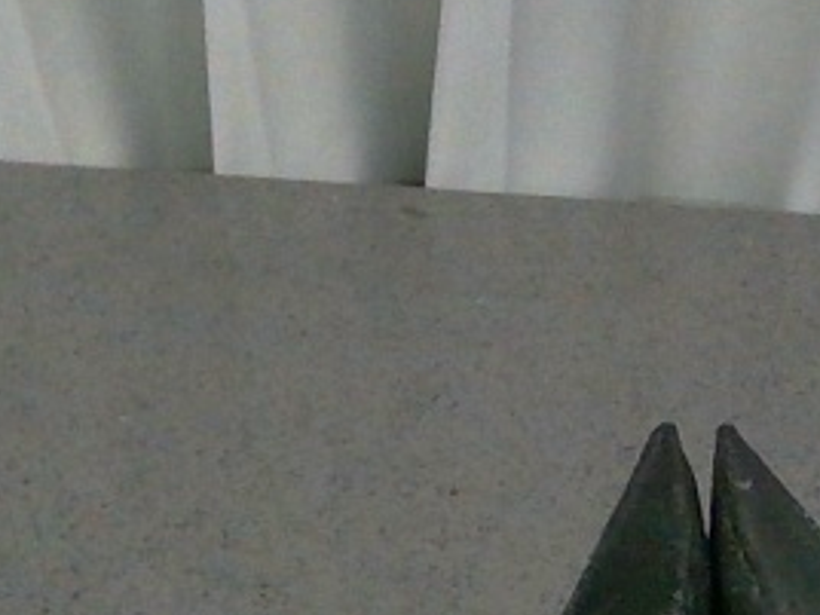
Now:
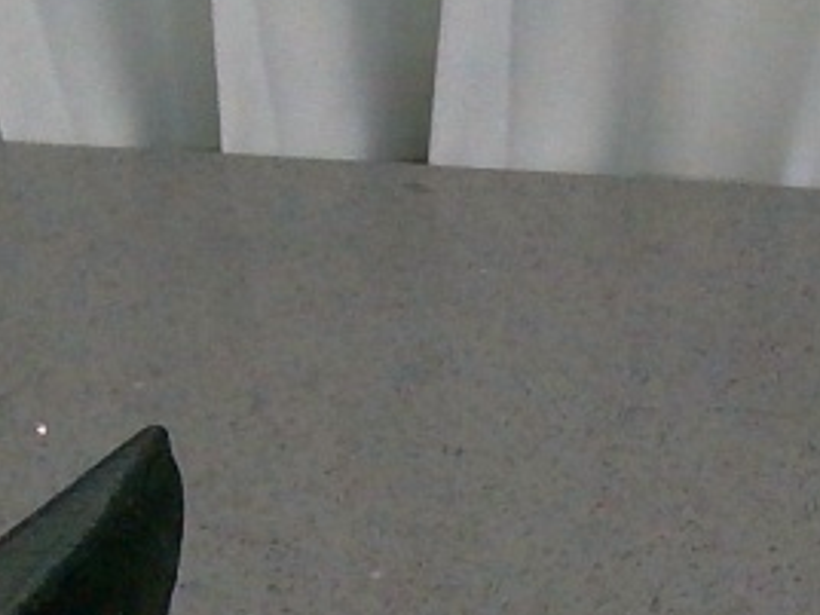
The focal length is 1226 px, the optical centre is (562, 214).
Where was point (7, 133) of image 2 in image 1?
out of view
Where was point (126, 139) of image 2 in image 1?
[117, 159]
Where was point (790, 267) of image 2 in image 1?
[794, 297]
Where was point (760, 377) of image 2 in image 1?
[763, 413]
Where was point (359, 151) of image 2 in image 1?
[354, 173]
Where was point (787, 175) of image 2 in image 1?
[792, 202]
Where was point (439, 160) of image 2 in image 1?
[436, 183]
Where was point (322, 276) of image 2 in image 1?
[315, 304]
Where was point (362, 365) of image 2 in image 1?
[355, 398]
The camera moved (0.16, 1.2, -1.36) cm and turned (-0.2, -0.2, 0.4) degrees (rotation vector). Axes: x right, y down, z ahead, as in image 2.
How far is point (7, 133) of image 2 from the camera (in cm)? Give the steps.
Match in image 1: out of view, so can't triangulate
Estimated depth ≈ 73.8 cm
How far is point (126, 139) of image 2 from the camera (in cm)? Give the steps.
Match in image 1: (117, 159)
Lens distortion: small
With the camera's turn undone = (117, 159) rotated by (0.2, 0.2, -0.4) degrees = (121, 158)
Parallax in y = 158 − 139 = 19 px
Pixels from centre = 158 − 214 = -56 px
Depth = (focal length × move down − pixels from centre × move ahead) / parallax = (1226 × 1.2 − (-56) × (-1.36)) / 19 = (1471.2 − 76.16) / 19 = 1395.04 / 19 = 73.4 cm
